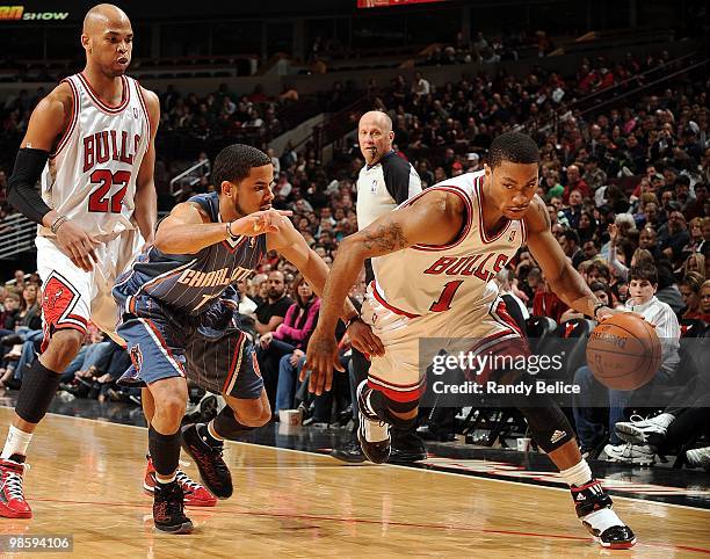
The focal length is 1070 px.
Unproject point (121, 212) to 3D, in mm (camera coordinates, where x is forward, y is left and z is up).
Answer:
(4918, 1074, 306)

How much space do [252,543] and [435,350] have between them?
137cm

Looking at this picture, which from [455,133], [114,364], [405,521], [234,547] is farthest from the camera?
[455,133]

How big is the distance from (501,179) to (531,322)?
12.0 feet

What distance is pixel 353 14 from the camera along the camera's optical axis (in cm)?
2683

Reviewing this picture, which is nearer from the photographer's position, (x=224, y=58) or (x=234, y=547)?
(x=234, y=547)

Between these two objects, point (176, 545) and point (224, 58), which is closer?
point (176, 545)

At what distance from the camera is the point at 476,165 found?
15516mm

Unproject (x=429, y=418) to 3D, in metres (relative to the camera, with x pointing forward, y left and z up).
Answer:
(8.20, -0.57, -1.06)

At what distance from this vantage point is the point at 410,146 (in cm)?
1864

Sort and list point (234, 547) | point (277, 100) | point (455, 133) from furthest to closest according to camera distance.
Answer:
point (277, 100) → point (455, 133) → point (234, 547)

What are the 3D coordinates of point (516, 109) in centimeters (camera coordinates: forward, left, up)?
(1881, -284, 299)

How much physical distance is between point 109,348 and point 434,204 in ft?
25.8

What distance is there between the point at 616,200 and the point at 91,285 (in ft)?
25.4

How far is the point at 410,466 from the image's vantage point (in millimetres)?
6645

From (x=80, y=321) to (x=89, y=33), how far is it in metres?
1.29

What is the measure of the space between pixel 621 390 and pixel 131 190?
3.07m

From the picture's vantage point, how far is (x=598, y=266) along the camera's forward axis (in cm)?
828

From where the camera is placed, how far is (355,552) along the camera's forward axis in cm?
384

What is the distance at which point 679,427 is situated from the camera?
667 centimetres

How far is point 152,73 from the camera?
27.4 m

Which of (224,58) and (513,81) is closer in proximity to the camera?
(513,81)

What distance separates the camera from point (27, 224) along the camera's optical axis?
1923 cm
